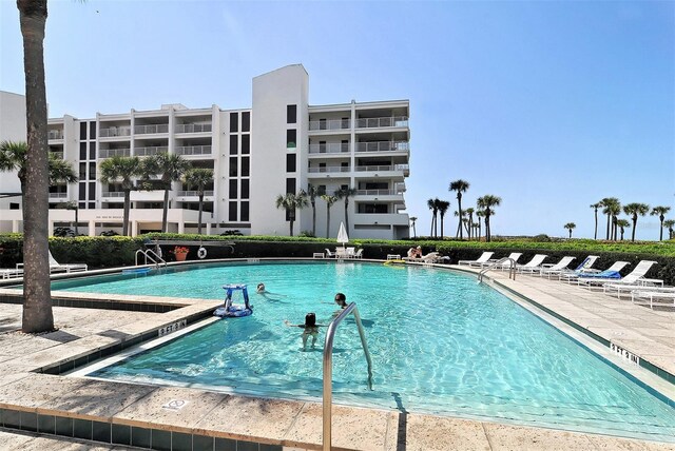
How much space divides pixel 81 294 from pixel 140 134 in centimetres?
3995

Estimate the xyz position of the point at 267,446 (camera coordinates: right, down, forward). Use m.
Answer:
(-0.51, 1.61, 2.63)

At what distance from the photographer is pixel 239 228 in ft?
136

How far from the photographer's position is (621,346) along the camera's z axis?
5391mm

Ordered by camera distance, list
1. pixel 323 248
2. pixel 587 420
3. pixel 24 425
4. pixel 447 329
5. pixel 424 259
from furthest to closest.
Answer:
pixel 323 248 > pixel 424 259 > pixel 447 329 > pixel 587 420 > pixel 24 425

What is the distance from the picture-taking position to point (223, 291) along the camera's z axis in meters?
12.6

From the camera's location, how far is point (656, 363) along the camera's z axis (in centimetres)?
467

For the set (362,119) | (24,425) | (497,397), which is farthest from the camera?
(362,119)

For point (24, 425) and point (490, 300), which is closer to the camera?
point (24, 425)

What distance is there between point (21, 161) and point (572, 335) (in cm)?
2480

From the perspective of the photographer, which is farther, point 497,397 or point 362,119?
point 362,119

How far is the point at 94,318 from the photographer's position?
6.75 m

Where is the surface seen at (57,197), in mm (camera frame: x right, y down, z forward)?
(-33572, -3351, 43219)

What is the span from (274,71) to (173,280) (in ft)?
103

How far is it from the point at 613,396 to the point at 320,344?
4.25 meters

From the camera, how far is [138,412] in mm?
2951

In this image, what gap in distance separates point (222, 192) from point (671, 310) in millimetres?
40267

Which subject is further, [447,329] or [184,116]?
[184,116]

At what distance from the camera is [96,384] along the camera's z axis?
358 centimetres

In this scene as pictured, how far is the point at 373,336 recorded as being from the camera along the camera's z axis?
23.4 ft

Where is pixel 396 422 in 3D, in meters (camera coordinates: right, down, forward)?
(0.47, 1.59, 2.91)

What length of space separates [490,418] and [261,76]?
42069mm

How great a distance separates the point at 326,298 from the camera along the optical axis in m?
11.6
